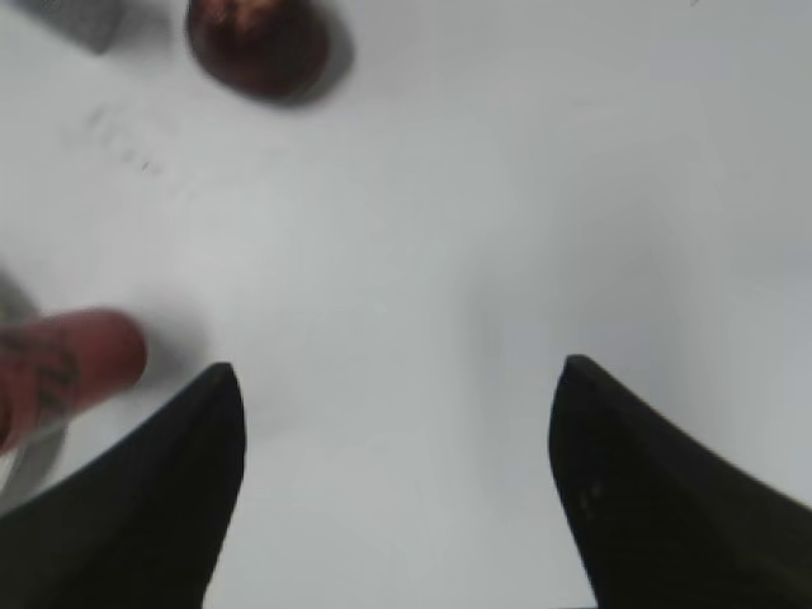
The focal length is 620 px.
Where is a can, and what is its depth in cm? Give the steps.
Location: (61, 368)
Edge pixels: (33, 322), (81, 411)
Size in pixels = √((81 - 33)² + (411 - 322)²) = 101 px
Actual size ≈ 4.8 cm
Distance from the camera = focal length × actual size / size in pixels = 620 × 4.8 / 101 = 29.5 cm
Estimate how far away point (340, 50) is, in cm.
36.4
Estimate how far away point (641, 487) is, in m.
0.087
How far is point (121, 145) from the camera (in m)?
0.358
